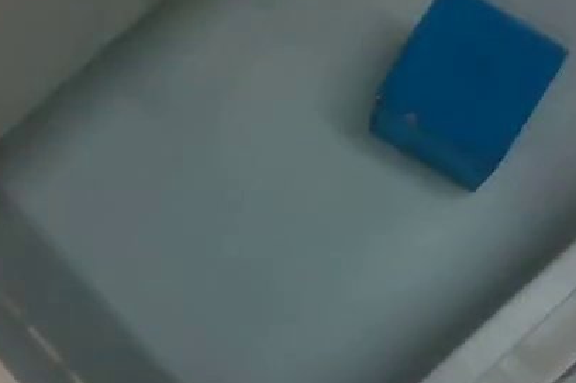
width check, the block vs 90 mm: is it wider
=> nope
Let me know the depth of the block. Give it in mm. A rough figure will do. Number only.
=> 305
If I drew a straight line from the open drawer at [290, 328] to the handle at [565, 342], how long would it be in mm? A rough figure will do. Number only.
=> 108
